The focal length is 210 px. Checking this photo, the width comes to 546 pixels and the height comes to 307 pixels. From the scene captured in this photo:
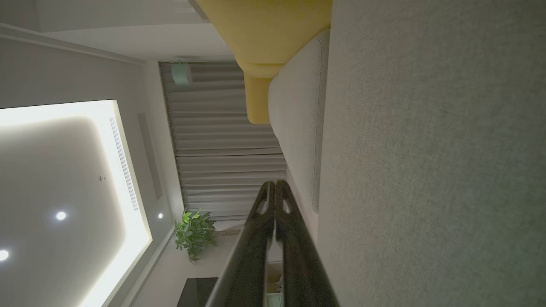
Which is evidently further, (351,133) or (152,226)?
(152,226)

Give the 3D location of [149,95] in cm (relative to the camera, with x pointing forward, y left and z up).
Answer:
(345.3, 205.3, 124.7)

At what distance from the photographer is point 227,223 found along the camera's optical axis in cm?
414.3

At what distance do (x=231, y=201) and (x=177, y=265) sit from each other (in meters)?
1.435

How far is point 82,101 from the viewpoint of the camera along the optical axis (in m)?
2.183

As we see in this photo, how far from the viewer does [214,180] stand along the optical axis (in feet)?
13.187

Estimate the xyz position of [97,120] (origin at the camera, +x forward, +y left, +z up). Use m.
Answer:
(2.409, 2.055, 0.596)

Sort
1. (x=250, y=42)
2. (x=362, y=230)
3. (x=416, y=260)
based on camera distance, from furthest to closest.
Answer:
(x=250, y=42) > (x=362, y=230) > (x=416, y=260)

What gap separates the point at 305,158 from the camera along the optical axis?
679 mm

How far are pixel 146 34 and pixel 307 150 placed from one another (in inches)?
79.83

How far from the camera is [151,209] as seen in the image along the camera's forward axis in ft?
11.750

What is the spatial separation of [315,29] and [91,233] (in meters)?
2.968

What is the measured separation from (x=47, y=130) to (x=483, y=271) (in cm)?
276.5

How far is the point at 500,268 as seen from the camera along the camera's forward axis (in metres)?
0.102

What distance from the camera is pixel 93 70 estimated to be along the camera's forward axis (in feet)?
7.736

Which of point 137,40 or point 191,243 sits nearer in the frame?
point 137,40

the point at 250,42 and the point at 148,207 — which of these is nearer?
the point at 250,42

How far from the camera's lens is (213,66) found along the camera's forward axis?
3.391m

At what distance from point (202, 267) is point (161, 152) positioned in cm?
212.0

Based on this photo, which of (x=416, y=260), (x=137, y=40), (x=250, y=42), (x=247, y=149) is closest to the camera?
(x=416, y=260)

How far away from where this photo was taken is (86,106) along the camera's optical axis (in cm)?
221.6

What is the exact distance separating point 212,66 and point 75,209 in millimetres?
2675

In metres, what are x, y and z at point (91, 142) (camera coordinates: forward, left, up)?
(2.327, 2.053, 0.320)
